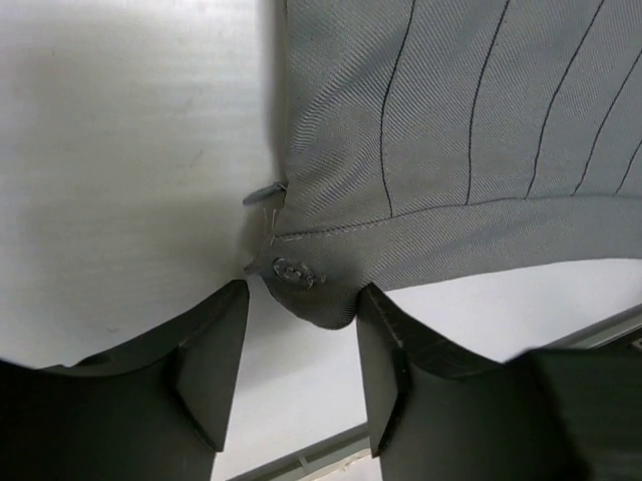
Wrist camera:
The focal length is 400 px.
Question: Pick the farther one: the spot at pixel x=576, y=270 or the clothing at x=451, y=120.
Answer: The spot at pixel x=576, y=270

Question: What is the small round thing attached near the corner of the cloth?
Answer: It is a button sewn onto the fabric.

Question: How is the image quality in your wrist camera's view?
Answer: Slightly soft and grainy.

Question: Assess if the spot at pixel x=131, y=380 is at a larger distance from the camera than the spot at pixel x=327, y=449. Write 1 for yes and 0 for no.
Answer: 0

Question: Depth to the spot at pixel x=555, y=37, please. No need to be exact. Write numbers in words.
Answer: One hundred forty-three millimetres

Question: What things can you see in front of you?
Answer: I can see a grey striped piece of fabric with a button, a pale flat surface with a metallic-looking edge, and my two dark gripper fingers.

